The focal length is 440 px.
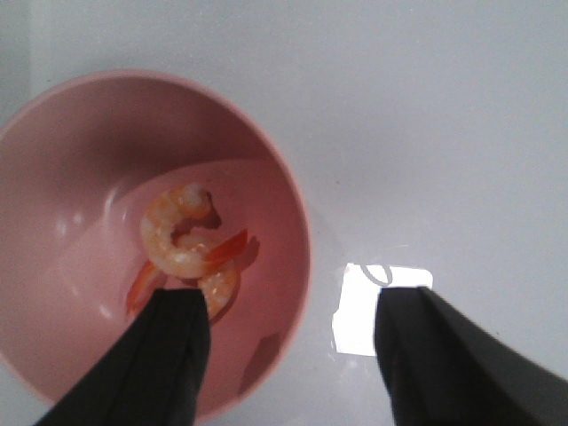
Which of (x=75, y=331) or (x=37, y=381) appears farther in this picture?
(x=75, y=331)

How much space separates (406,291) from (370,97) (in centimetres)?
13.1

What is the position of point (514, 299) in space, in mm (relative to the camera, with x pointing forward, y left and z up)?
(219, -116, -48)

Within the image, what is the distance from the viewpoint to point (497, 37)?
0.694 feet

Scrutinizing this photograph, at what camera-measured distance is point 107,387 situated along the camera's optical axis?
3.38 inches

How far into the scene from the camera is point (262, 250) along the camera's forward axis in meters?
0.197

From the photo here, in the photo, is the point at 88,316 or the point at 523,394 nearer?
the point at 523,394

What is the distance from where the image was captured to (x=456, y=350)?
0.086 meters

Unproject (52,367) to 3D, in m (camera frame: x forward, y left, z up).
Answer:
(0.180, 0.093, -0.067)

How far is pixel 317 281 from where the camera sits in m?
0.224

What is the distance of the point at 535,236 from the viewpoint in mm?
216

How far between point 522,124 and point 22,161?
0.740 ft

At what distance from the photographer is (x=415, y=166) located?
0.713ft

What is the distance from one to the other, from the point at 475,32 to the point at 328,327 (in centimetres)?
16.2

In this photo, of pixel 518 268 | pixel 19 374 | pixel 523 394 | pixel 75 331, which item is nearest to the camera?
pixel 523 394

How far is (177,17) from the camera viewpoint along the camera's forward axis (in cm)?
21.9

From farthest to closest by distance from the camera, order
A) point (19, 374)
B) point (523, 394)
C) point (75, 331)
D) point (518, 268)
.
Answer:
1. point (518, 268)
2. point (75, 331)
3. point (19, 374)
4. point (523, 394)

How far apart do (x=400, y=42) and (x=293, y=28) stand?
0.173 feet

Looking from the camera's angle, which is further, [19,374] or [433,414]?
[19,374]

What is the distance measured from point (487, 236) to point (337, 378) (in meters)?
0.105

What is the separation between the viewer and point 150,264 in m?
0.212

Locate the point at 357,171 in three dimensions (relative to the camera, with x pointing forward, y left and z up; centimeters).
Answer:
(21.9, -3.8, 1.6)

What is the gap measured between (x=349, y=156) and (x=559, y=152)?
0.330 feet
